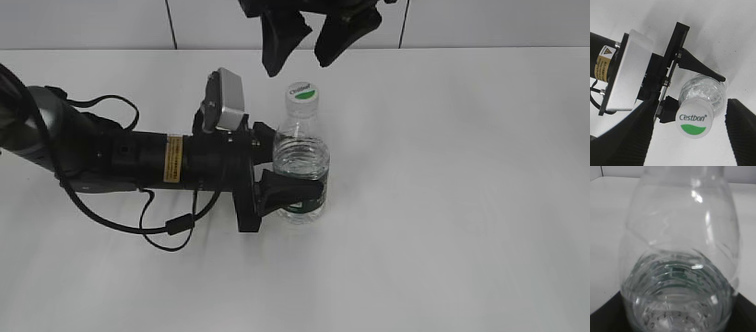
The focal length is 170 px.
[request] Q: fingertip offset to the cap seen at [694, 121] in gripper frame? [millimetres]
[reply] right by 4 mm / down by 15 mm / forward by 9 mm
